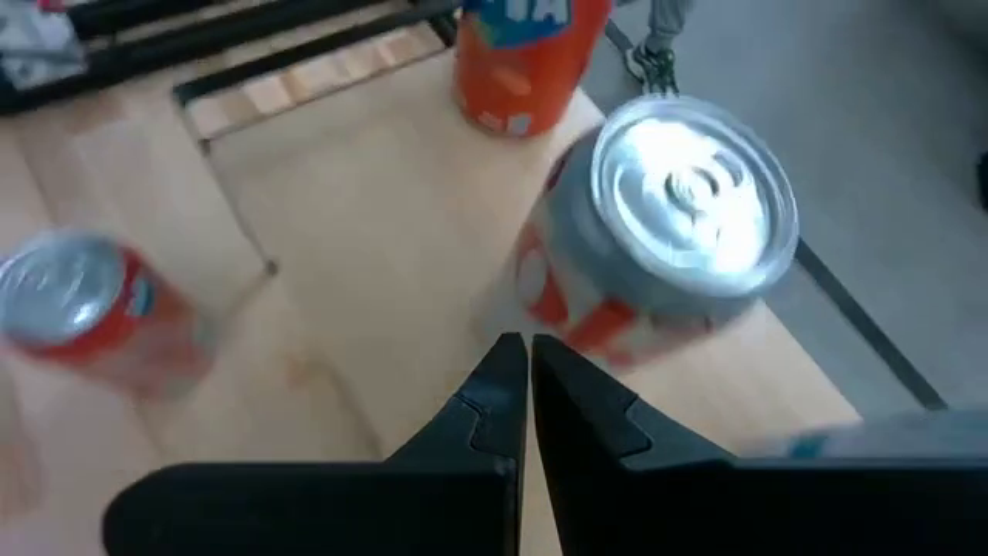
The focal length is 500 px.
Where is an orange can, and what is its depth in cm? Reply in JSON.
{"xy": [527, 39], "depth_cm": 20.7}
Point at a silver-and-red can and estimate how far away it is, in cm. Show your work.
Location: (98, 317)
Edges: (83, 374), (129, 247)
Size in pixels = √((129 - 83)² + (374 - 247)²) = 135 px
Physical size ≈ 6.4 cm
Depth = focal length · physical size / size in pixels = 500 · 6.4 / 135 = 23.7 cm
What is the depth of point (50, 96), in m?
0.384
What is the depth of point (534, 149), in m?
0.271
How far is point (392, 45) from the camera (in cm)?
47.2
